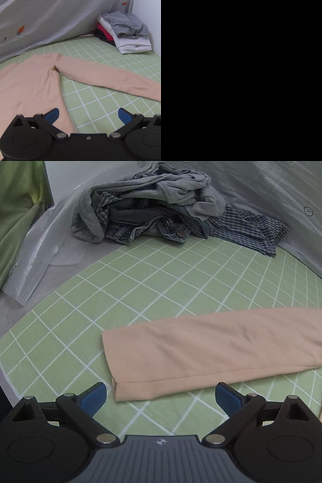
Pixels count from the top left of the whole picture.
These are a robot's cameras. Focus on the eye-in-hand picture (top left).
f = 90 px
The scene depth at the green checked sheet located at column 100, row 102 is 21.9 cm.
Straight-line distance, the green checked sheet located at column 100, row 102 to the point at column 19, row 89: 25.9 cm.
The distance of the point at column 76, row 39 from the point at column 30, row 73 is about 37.3 cm.
The point at column 76, row 129 has a depth from the camera of 17.4 cm.
The point at column 76, row 39 is at a depth of 55.9 cm.
From the viewpoint of this photo, the point at column 30, row 73 is 31.9 cm away.
